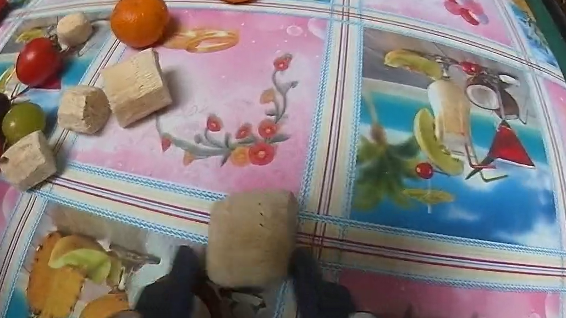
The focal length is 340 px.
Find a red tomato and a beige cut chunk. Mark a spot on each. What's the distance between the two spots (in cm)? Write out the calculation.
Red tomato: pixel (39, 59), depth ≈ 17.5 cm
Beige cut chunk: pixel (250, 241), depth ≈ 10.1 cm
Difference across the image ≈ 15.5 cm
Depth difference = 17.5 − 10.1 = 7.4 cm
Straight-line distance = √(difference across the image² + depth difference²) = √(15.5² + 7.4²) = 17.2 cm
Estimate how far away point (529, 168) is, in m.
0.132
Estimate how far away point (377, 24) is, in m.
0.188
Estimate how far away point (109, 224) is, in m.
0.143
